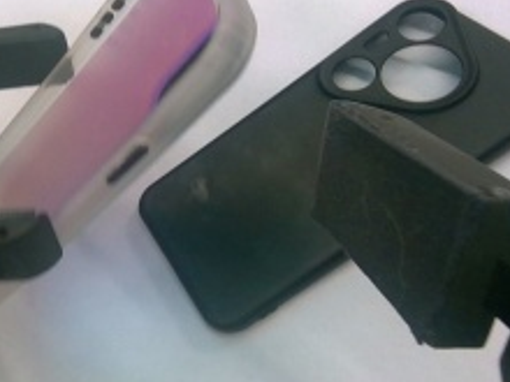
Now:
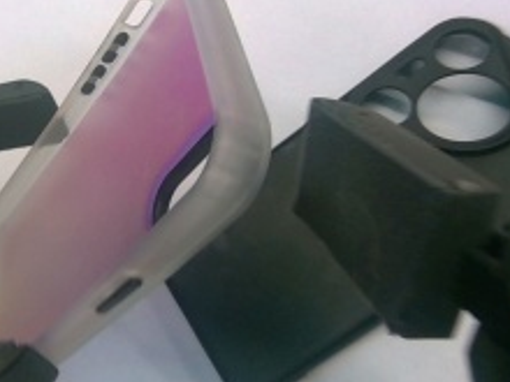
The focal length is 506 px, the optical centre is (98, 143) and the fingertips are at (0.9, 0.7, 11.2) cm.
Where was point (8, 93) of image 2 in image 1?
[25, 33]
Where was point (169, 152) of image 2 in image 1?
[173, 59]
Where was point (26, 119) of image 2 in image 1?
[39, 58]
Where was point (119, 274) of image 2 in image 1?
[129, 145]
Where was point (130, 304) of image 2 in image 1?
[137, 174]
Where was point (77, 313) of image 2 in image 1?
[89, 186]
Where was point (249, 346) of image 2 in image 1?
[225, 278]
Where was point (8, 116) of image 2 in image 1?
[22, 55]
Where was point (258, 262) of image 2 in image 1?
[236, 210]
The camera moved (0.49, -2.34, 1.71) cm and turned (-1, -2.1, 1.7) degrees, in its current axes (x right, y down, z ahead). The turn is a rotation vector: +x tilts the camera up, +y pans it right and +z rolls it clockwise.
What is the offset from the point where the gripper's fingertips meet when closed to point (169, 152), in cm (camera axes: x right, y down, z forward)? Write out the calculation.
In image 1: (173, 59)
Lens distortion: small
With the camera's turn undone = (173, 59) rotated by (1, 2.1, -1.7) degrees = (190, 47)
Parallax in y = 47 - 152 = -105 px
Pixels from centre = 47 - 143 = -96 px
Depth = (focal length · move down - pixels from centre · move ahead) / parallax = (506 · (-2.34) - (-96) · 1.71) / (-105) = (-1184.04 - (-164.16)) / (-105) = -1019.88 / (-105) = 9.7 cm
Right of the camera = (x - centre x) · depth / focal length = (169 - 98) · 9.7 / 506 = 1.4 cm
Down from the camera = (y - centre y) · depth / focal length = (152 - 143) · 9.7 / 506 = 0.2 cm
Offset = (right, down, depth) - fingertips = (1.4, 0.2, 9.7) - (0.9, 0.7, 11.2) = (0.5, -0.5, -1.5) cm
Between the fingers? yes
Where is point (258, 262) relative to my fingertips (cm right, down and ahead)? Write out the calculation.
In image 1: (236, 210)
Lens distortion: small
With the camera's turn undone = (236, 210) rotated by (1, 2.1, -1.7) degrees = (258, 197)
Parallax in y = 197 - 262 = -65 px
Pixels from centre = 197 - 143 = 54 px
Depth = (focal length · move down - pixels from centre · move ahead) / parallax = (506 · (-2.34) - 54 · 1.71) / (-65) = (-1184.04 - 92.34) / (-65) = -1276.38 / (-65) = 19.6 cm
Right of the camera = (x - centre x) · depth / focal length = (258 - 98) · 19.6 / 506 = 6.2 cm
Down from the camera = (y - centre y) · depth / focal length = (262 - 143) · 19.6 / 506 = 4.6 cm
Offset = (right, down, depth) - fingertips = (6.2, 4.6, 19.6) - (0.9, 0.7, 11.2) = (5.3, 3.9, 8.4) cm
Between the fingers? no
